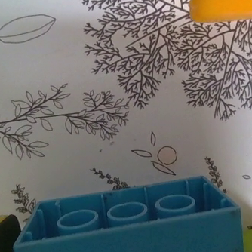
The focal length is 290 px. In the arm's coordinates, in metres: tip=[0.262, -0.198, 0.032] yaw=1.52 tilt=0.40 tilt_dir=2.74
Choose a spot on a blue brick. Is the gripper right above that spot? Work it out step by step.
Blue brick: pixel (130, 241)
Spot straight below the gripper: (142, 228)
Error right in the image: about -0.005 m
Error up in the image: about 0.004 m
Image right, in the arm's axes = (cos(yaw), sin(yaw)) = (cos(1.52), sin(1.52)) = (0.051, 0.999)
Image up, in the arm's axes = (-sin(yaw), cos(yaw)) = (-0.999, 0.051)
Move = error right * image right + error up * image up = -0.005 * (0.051, 0.999) + 0.004 * (-0.999, 0.051) = (-0.004, -0.005) m
Goal = tip + move = (0.262, -0.198) + (-0.004, -0.005) = (0.258, -0.203) m
Distance to move = sqrt((-0.004)^2 + (-0.005)^2) = 0.006 m
Lined up (within 0.02 m)? 0.006 < 0.02, so yes
